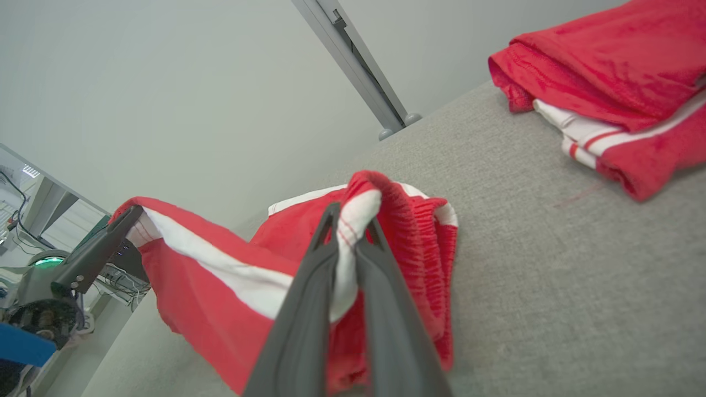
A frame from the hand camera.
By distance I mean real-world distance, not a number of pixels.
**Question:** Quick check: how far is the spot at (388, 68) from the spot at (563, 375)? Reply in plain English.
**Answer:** 22.5 in or so.

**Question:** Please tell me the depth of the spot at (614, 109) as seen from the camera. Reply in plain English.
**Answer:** The depth is 5.9 in.

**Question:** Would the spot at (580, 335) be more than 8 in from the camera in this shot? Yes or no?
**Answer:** no

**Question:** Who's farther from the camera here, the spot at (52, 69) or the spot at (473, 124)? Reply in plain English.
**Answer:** The spot at (52, 69) lies farther out.

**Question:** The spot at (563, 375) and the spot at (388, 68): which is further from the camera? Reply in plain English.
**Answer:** Looks like the spot at (388, 68).

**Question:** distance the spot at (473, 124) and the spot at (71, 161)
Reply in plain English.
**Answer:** Approximately 45.1 in.

